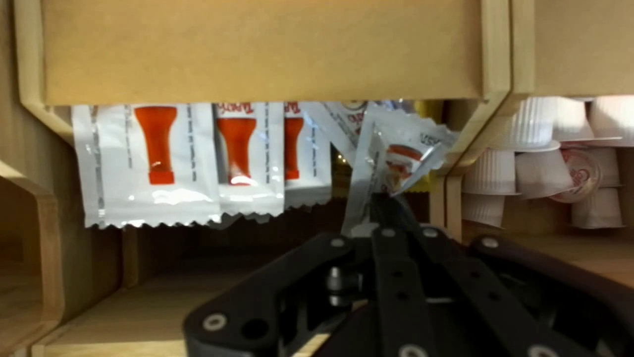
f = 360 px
| the others at (158, 163) z-depth | 130 millimeters |
| width (the others at (158, 163)) | 51 millimeters |
| distance from the tomato sauce pack at (391, 158) to the others at (158, 163) | 87 millimeters |
